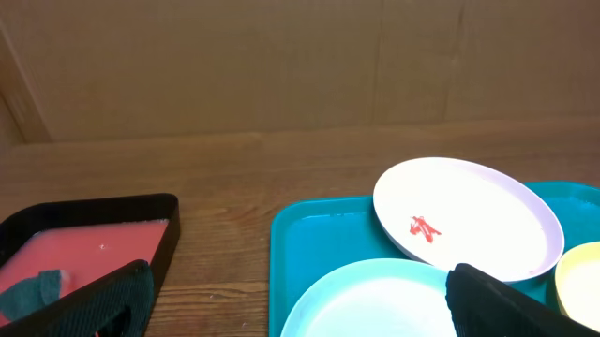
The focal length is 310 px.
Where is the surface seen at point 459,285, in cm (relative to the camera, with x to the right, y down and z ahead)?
(4.7, 3.4, 8.9)

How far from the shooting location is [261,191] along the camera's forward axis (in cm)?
42.8

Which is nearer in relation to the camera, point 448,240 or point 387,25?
point 448,240

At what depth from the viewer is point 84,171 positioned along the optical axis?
499 millimetres

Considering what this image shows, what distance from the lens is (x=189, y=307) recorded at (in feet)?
0.903

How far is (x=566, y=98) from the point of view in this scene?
0.603 m

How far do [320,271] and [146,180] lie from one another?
320 mm

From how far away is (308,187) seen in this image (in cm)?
43.1

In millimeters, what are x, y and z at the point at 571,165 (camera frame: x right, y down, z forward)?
(400, -6, 446)

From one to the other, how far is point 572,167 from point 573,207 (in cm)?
11.9

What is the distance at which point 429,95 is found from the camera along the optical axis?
0.594 meters

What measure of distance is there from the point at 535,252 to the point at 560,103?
0.477 m

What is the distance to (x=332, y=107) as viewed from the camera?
1.965ft

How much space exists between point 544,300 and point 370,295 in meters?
0.150

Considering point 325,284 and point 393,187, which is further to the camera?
point 393,187

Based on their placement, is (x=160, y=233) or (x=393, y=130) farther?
(x=393, y=130)

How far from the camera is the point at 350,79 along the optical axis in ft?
1.882

